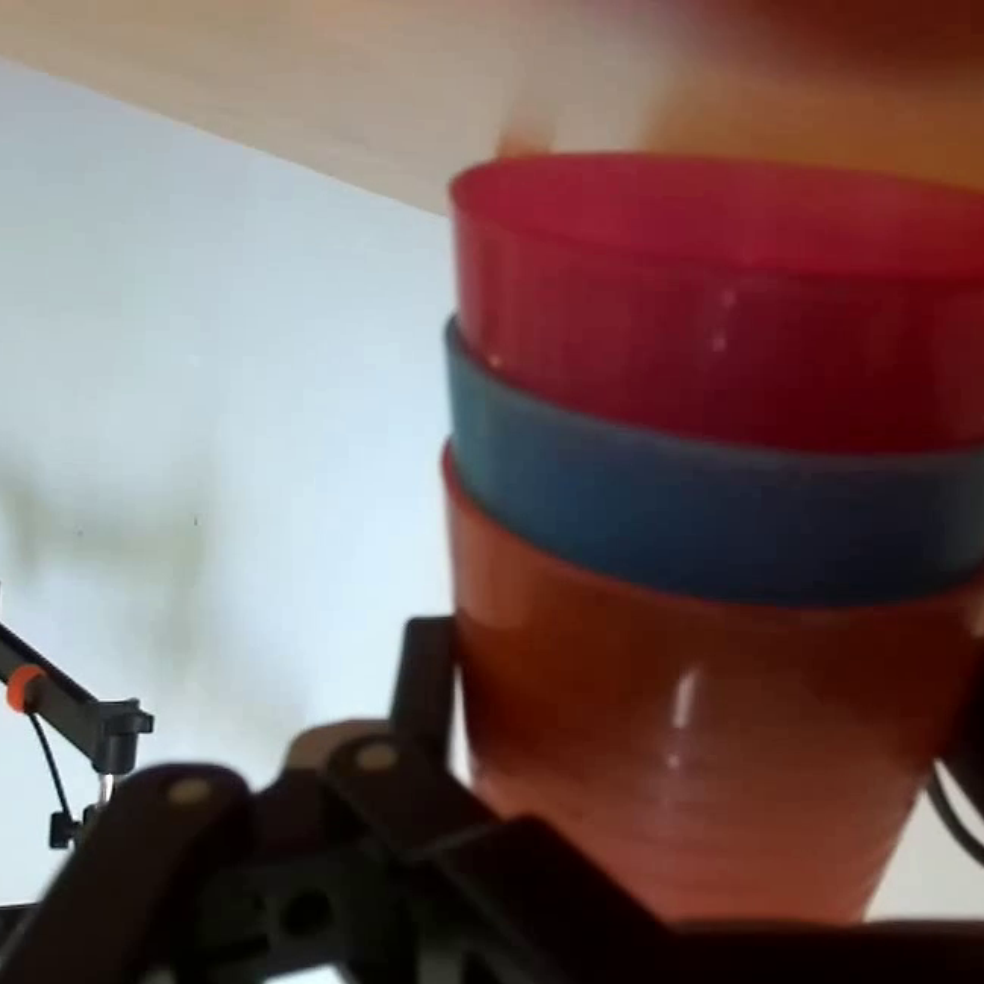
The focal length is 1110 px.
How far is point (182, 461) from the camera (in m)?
0.816
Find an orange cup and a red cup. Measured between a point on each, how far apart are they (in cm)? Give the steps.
Orange cup: at (717, 733), depth ~ 12.3 cm
Red cup: at (805, 308), depth ~ 9.9 cm
Offset across the image ~ 4.2 cm
Depth offset = 12.3 - 9.9 = 2.4 cm
Total distance = sqrt(offset across the image**2 + depth offset**2) = sqrt(4.2**2 + 2.4**2) = 4.8 cm
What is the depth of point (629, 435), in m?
0.110
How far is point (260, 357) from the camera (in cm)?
77.4
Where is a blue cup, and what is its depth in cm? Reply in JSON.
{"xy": [698, 517], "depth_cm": 11.1}
